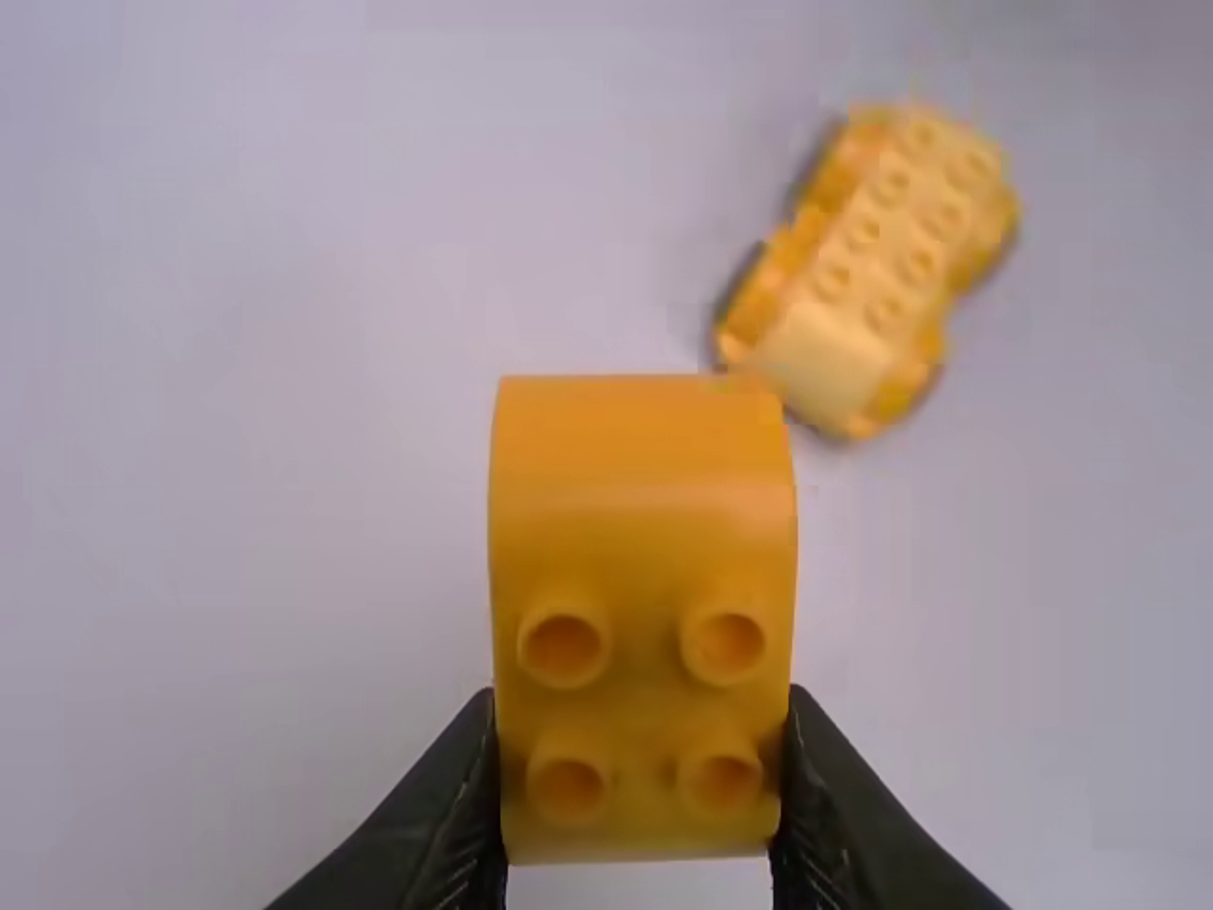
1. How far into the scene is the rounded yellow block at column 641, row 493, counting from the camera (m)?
0.075
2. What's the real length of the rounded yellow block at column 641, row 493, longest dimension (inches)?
2.1
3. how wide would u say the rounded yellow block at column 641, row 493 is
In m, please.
0.031
